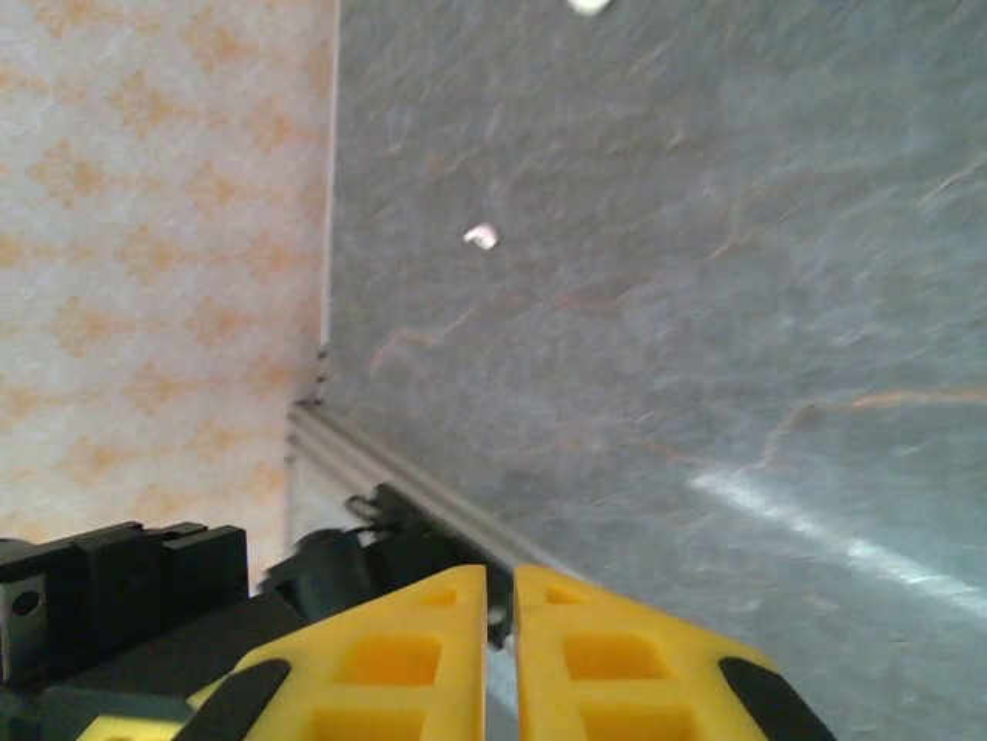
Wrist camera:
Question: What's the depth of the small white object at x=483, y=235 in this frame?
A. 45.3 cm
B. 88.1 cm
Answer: A.

